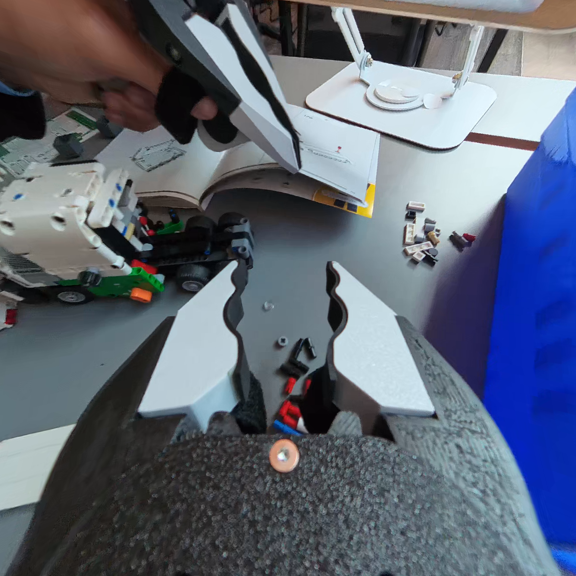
the surface at column 70, row 411 distance from the surface at column 133, row 151 - 32.0 centimetres
camera range to the surface at column 170, row 41 - 11.9 centimetres
distance camera to the surface at column 133, row 151 - 33.3 centimetres
farther object (the surface at column 314, row 421 | the surface at column 185, row 546) - The surface at column 314, row 421
measured distance the surface at column 185, row 546 to the surface at column 170, row 41 - 18.5 centimetres
spatial distance the surface at column 314, row 421 to the surface at column 533, row 551 - 13.3 centimetres
depth reading for the surface at column 533, row 551 - 4.1 centimetres
